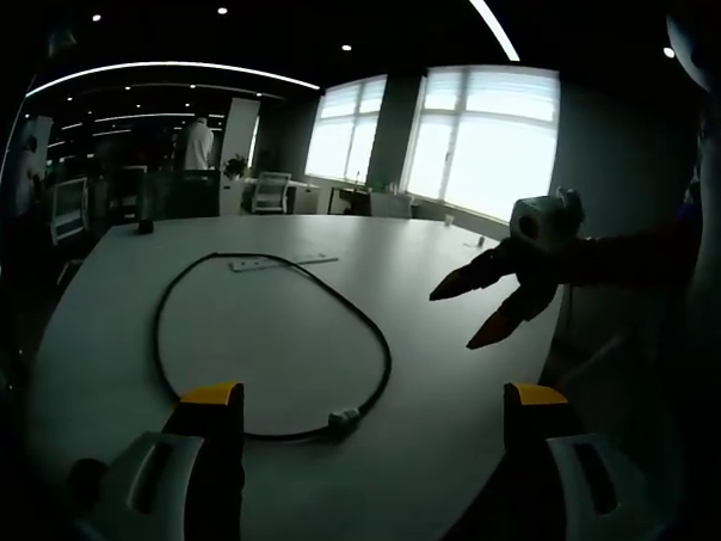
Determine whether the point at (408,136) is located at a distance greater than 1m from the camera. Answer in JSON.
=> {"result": true}
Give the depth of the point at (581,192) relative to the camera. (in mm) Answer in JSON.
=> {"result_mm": 1472}
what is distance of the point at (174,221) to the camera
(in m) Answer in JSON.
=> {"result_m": 0.810}
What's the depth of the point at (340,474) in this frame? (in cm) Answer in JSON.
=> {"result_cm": 17.1}
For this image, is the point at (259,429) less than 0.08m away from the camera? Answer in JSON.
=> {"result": false}
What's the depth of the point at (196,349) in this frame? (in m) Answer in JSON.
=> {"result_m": 0.277}
